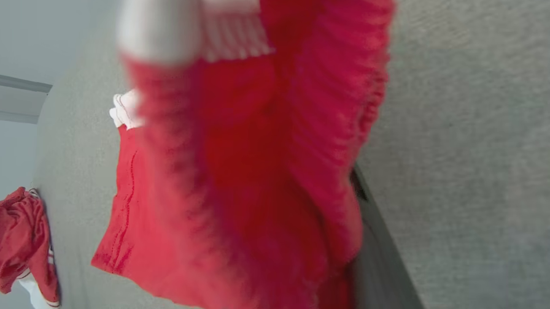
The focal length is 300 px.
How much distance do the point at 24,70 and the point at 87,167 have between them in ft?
2.72

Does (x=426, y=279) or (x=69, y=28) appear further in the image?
(x=69, y=28)

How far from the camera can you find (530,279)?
3.87 inches

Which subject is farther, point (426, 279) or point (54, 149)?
point (54, 149)

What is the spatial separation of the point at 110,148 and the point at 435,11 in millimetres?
320

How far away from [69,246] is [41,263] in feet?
0.27

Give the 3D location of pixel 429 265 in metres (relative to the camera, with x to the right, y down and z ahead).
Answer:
(0.064, 0.046, 0.121)

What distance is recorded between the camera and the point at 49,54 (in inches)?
35.38

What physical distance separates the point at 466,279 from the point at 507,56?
0.284ft

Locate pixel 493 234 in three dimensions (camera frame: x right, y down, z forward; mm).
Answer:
(81, 30, 105)

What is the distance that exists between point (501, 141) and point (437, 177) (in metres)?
0.03

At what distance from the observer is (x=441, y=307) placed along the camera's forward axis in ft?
0.39

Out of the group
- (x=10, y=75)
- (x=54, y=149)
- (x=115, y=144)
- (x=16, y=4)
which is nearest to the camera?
(x=115, y=144)

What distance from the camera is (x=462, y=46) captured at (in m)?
0.11

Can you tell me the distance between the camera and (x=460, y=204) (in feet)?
0.37

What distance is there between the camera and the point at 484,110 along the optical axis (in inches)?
4.15

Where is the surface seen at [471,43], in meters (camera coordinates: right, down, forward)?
(0.077, -0.043, 0.107)

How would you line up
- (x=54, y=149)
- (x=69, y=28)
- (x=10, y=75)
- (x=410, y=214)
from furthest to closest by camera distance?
1. (x=10, y=75)
2. (x=69, y=28)
3. (x=54, y=149)
4. (x=410, y=214)

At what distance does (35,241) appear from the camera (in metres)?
0.47

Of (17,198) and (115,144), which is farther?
(17,198)

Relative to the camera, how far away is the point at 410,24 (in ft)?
0.40

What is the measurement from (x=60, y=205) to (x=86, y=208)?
10.9 cm

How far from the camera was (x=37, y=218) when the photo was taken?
49.2cm
